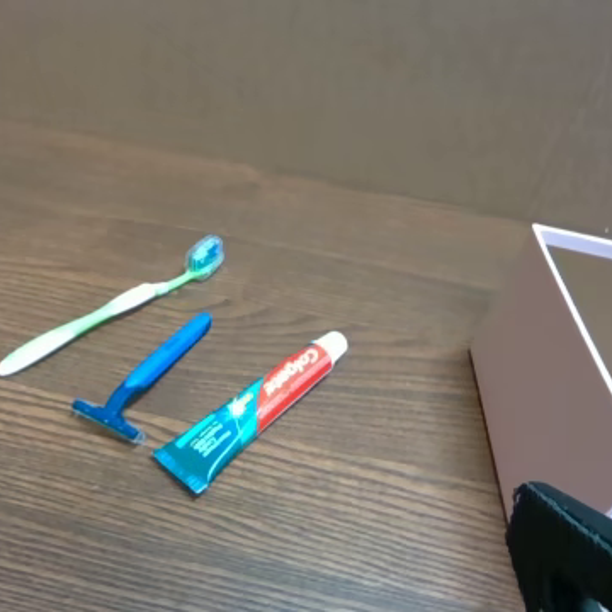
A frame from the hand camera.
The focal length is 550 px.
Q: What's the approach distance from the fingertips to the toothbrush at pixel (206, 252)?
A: About 12.7 inches.
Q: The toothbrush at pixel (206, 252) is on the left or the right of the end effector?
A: Left.
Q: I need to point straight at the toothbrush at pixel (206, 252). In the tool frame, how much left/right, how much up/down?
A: 1.1 inches left, 2.9 inches down.
